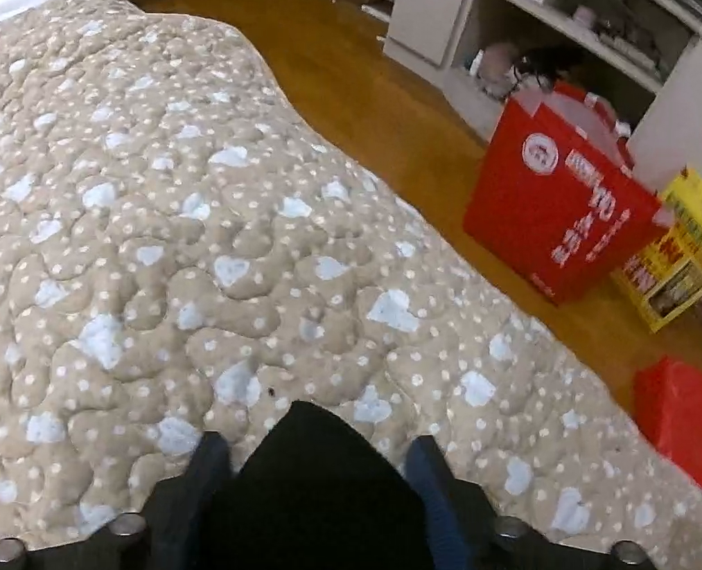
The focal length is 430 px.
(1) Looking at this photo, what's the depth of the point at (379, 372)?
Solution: 13.2 cm.
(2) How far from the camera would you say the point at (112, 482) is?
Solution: 9.6 cm.
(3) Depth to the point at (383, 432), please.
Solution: 12.1 cm.
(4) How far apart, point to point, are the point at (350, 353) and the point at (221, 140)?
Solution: 11.7 cm.
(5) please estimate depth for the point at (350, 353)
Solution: 13.3 cm.
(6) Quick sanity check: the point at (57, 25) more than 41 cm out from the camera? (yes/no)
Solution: No.
